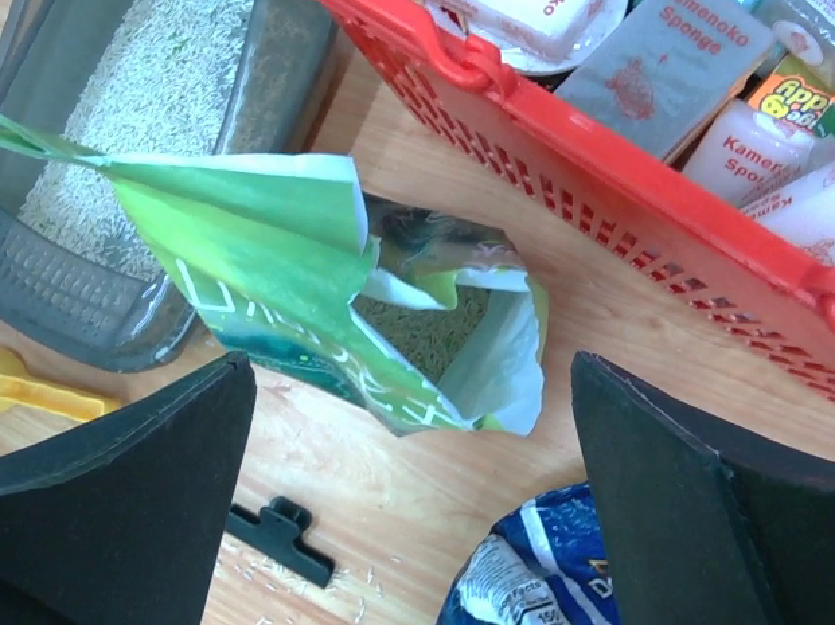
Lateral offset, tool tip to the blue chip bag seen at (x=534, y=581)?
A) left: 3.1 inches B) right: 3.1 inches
B) right: 3.1 inches
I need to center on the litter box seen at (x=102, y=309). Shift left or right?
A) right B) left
B) left
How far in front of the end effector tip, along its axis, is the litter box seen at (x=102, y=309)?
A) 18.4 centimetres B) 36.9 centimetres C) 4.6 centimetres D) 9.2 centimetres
A) 18.4 centimetres
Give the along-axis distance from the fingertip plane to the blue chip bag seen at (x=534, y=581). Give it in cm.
0.8 centimetres
